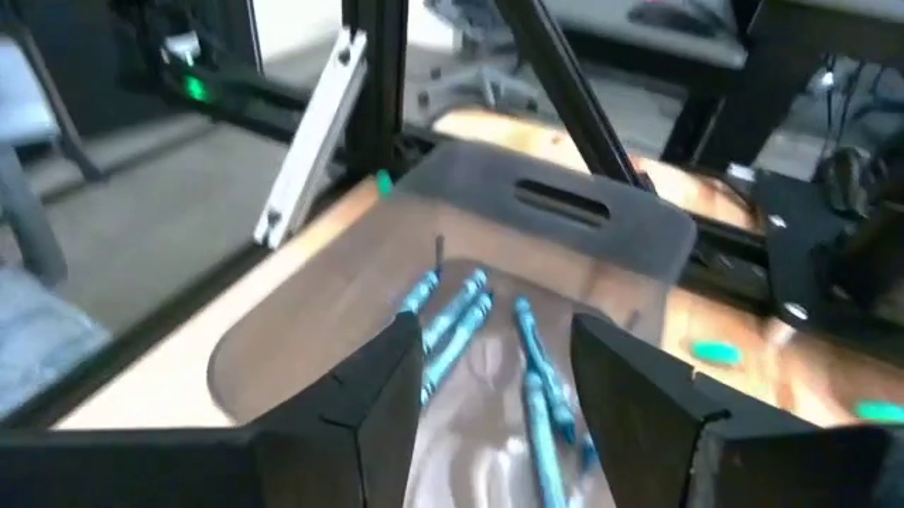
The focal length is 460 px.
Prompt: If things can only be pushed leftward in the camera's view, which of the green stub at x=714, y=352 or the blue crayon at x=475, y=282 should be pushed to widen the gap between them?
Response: the blue crayon

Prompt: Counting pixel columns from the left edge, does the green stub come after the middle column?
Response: yes

